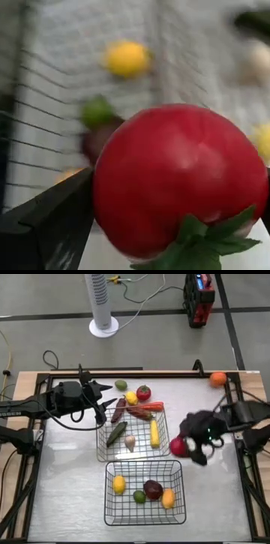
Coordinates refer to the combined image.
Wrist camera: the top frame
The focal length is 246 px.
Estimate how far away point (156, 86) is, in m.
0.375
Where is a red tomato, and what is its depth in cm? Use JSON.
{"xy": [181, 180], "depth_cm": 7.4}
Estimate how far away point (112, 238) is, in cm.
8.4
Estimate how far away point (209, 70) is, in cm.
36.1
